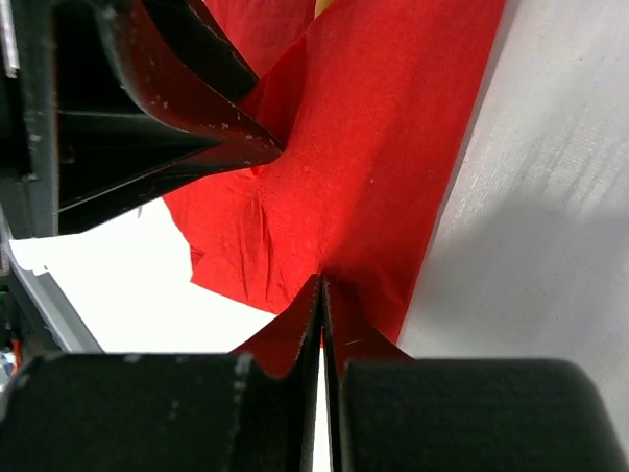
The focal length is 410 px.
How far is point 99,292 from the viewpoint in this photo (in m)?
0.299

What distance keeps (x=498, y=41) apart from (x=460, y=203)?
0.047 meters

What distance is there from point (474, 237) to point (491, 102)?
0.040 m

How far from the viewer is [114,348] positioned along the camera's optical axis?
29.4 cm

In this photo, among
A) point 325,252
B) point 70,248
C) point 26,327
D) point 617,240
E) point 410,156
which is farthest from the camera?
point 26,327

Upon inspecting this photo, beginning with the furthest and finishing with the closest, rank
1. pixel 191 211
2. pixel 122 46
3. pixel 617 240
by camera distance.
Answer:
1. pixel 191 211
2. pixel 617 240
3. pixel 122 46

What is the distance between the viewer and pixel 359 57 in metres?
0.136

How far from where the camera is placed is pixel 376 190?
5.52 inches

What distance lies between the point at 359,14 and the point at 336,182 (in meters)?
0.056

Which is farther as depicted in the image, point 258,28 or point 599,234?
point 258,28

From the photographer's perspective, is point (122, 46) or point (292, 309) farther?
point (292, 309)

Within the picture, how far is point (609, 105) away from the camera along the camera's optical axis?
99 millimetres

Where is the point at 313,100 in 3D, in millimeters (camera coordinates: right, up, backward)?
(0, 50, -150)

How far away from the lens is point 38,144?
0.249ft

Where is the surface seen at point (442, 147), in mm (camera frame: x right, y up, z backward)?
(40, 27, -125)

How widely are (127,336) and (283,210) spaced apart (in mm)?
177

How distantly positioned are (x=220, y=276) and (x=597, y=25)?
17.1 cm

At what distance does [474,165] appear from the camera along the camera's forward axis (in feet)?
0.399

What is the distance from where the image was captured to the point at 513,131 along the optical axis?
0.372 ft

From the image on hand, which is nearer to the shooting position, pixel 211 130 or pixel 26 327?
pixel 211 130

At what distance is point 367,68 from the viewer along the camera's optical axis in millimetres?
135

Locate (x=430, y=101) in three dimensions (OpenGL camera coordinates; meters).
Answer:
(0.036, 0.042, -0.125)
